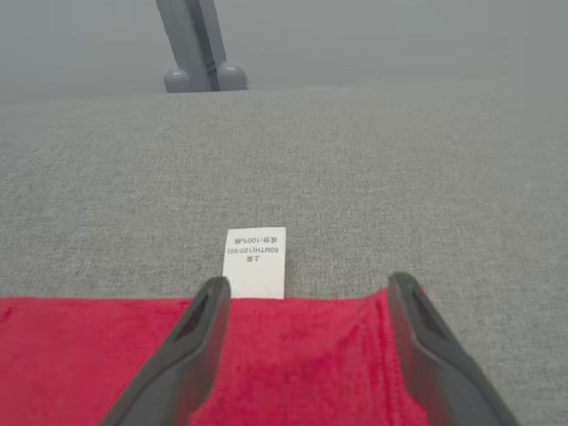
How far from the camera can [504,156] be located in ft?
0.716

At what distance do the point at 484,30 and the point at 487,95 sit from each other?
11.66 inches

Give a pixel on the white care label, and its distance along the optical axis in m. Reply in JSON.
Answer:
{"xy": [255, 261], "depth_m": 0.160}

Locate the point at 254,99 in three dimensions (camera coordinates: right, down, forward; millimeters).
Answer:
(-20, -78, 281)

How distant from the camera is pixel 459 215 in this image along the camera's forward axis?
0.620 ft

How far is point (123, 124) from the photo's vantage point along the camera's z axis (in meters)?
0.271

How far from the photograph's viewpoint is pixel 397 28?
1.653 feet

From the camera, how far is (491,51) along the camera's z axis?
51.1 cm

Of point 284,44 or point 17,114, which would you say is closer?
point 17,114

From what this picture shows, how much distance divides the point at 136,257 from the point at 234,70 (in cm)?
43.5

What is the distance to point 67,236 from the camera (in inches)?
7.81

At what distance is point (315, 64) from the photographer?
55.0 cm

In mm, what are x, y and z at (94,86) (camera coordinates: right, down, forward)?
(-271, -180, 591)

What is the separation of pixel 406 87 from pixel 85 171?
0.704 ft

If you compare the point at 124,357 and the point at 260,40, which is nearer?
the point at 124,357

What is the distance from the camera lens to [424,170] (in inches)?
8.42

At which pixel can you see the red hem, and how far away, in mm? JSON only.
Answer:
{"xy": [305, 378], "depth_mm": 135}

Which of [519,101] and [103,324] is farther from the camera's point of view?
[519,101]

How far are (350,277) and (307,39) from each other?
0.436 m

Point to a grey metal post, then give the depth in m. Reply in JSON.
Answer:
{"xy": [186, 13], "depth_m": 0.520}
